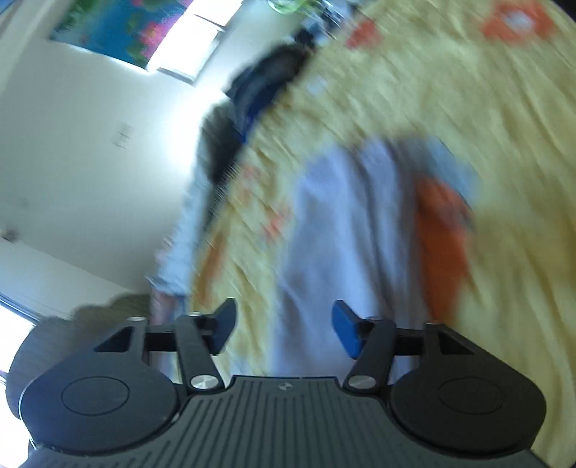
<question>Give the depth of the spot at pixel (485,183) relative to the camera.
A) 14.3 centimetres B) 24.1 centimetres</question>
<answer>A) 14.3 centimetres</answer>
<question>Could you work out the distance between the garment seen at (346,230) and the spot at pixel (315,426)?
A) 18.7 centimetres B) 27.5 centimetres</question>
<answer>A) 18.7 centimetres</answer>
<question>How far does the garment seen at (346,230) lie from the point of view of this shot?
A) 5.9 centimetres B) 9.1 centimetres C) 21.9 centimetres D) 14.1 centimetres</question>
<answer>C) 21.9 centimetres</answer>
